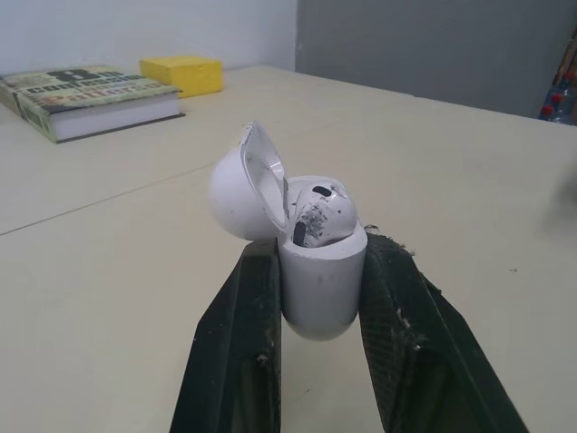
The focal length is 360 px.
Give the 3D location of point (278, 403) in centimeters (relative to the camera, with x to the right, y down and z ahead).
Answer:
(-0.2, 3.4, 6.5)

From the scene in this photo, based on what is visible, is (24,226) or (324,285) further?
(24,226)

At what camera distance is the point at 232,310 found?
0.212 feet

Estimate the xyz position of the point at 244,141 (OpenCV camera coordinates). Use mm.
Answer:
(-10, -17, 79)

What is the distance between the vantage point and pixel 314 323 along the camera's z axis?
3.14 inches

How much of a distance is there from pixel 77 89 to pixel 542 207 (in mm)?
525

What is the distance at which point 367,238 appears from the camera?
81 millimetres

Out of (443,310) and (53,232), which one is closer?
(443,310)

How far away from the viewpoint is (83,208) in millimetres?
274

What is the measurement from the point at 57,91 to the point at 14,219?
0.255m

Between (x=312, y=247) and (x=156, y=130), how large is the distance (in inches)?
15.88

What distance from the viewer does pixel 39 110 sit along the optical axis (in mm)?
382

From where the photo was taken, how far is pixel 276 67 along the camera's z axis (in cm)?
84.5

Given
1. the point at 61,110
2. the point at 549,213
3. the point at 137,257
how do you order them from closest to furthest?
the point at 137,257, the point at 549,213, the point at 61,110

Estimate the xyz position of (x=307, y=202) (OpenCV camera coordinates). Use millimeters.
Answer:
(4, -3, 76)

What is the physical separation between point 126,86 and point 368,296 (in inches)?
19.38

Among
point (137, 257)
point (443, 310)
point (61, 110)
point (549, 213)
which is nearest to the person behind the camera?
point (443, 310)

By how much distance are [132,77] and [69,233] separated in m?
0.347

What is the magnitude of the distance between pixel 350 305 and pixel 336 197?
0.081 feet

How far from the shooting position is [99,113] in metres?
0.404

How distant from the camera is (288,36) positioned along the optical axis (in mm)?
834

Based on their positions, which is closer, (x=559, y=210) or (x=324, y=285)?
(x=324, y=285)

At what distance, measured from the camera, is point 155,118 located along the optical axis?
0.456 meters
